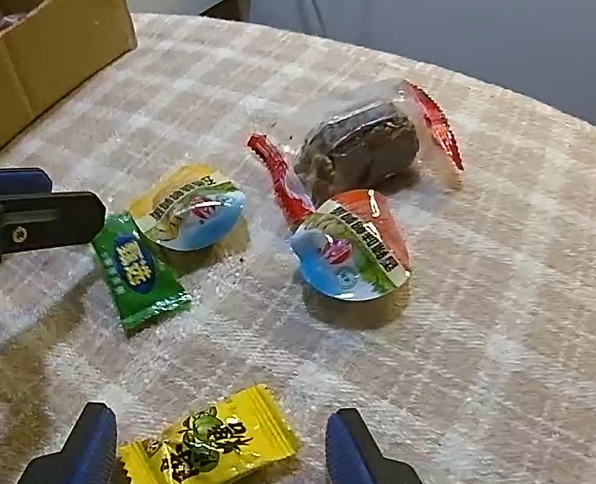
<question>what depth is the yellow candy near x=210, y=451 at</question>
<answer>11.9 centimetres from the camera.</answer>
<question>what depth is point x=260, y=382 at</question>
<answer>14.1 centimetres from the camera.</answer>
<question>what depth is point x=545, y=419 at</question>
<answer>12.9 centimetres from the camera.</answer>
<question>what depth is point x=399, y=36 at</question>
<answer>67.5 centimetres from the camera.</answer>
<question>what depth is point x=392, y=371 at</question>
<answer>14.3 centimetres from the camera.</answer>
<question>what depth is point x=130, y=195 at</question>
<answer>19.9 centimetres from the camera.</answer>
